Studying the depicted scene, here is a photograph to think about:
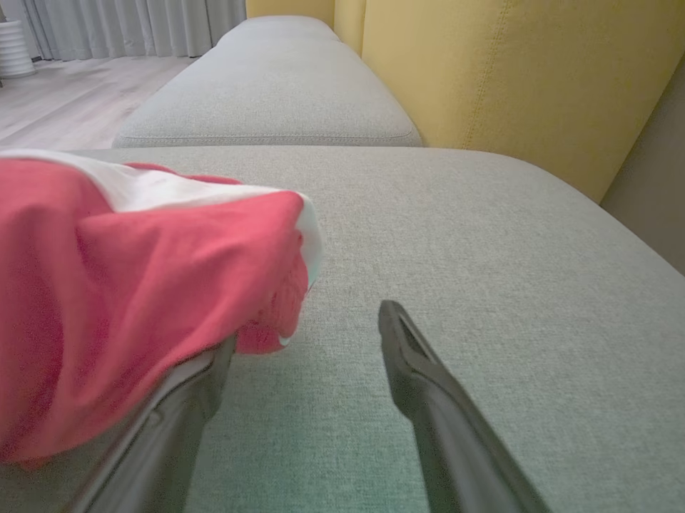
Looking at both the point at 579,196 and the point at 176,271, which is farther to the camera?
the point at 579,196

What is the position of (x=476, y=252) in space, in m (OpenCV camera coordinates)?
(0.097, -0.002, 0.270)

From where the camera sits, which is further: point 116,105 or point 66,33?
point 66,33

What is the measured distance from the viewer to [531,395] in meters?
0.181

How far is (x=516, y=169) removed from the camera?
432 mm

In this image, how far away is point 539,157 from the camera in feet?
1.956

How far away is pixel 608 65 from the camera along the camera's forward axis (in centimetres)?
52.3

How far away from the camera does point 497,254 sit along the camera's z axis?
0.270 meters

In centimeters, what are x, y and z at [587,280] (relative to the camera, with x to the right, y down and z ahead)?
(17.0, 1.7, 26.0)

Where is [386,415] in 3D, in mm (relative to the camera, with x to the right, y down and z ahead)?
(21, 76, 164)

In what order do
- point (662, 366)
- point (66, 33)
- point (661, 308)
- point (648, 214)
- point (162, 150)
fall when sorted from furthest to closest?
point (66, 33) → point (648, 214) → point (162, 150) → point (661, 308) → point (662, 366)

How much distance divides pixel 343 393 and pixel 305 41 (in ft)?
4.552

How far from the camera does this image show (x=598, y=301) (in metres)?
0.244

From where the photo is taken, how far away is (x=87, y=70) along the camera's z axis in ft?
8.619

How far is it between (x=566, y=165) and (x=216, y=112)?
0.586 metres

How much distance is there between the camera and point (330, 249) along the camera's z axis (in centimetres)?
25.1

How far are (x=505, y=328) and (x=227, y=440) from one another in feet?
0.541

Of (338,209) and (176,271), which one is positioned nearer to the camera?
(176,271)

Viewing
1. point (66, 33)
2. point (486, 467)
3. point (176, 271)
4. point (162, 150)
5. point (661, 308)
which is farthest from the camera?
point (66, 33)

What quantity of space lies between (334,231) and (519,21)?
43.6cm

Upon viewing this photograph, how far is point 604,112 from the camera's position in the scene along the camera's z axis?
1.850 feet

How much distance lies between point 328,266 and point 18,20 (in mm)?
4014
